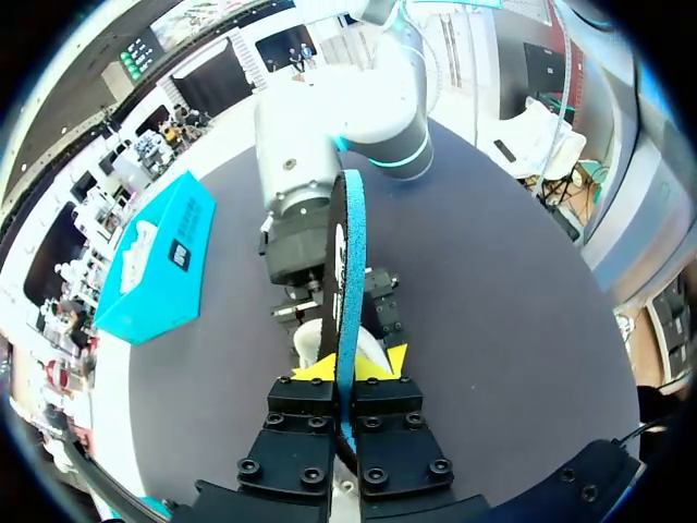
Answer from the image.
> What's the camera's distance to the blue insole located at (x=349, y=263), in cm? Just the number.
7.8
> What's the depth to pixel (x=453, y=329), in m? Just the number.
0.241
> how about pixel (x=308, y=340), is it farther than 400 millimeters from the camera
no
